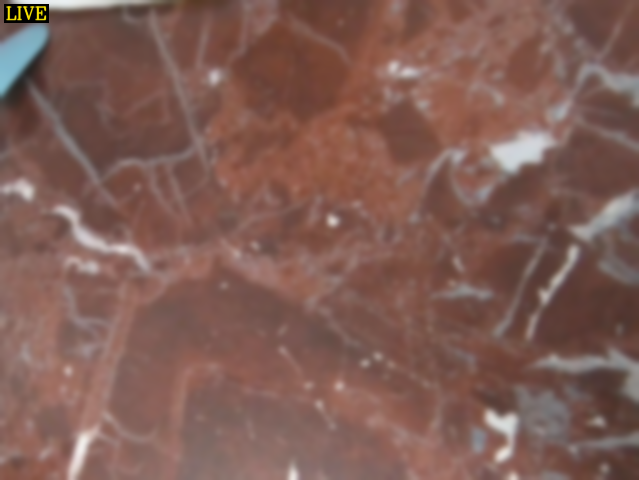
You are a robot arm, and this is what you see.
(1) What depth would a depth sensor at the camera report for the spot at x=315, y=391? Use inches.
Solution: About 9.2 inches
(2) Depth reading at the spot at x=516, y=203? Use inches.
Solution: About 9.0 inches
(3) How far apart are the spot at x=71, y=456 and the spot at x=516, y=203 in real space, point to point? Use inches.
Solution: About 10.4 inches
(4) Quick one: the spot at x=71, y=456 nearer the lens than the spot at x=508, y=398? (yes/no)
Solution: No
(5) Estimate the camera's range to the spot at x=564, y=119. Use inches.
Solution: About 9.1 inches
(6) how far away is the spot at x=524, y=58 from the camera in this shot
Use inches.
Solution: About 9.6 inches
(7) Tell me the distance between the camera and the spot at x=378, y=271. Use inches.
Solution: About 9.4 inches
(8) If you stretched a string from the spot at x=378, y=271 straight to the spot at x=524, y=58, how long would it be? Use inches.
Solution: About 3.9 inches
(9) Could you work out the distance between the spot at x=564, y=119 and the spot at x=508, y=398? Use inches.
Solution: About 4.0 inches
